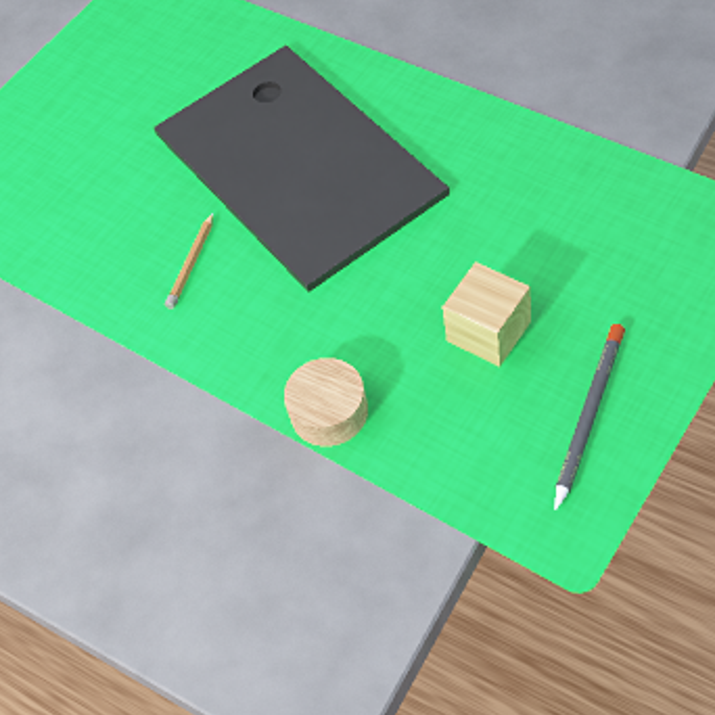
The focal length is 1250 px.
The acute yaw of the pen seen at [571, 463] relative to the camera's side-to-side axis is 68°.
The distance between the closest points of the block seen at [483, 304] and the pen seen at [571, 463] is 55 millimetres.
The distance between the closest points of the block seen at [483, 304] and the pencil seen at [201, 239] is 204 millimetres.
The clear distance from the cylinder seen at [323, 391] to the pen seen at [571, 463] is 137 millimetres.
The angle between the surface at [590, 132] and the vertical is 86°.
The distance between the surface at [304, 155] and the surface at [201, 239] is 108 millimetres.
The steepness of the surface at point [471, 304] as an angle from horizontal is 1°.
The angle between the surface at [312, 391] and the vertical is 90°.
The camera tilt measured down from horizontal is 57°.
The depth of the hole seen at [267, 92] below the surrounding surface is 7 millimetres.
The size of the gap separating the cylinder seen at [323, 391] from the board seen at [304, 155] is 77 millimetres.
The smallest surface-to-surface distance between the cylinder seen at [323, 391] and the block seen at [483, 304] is 71 millimetres.
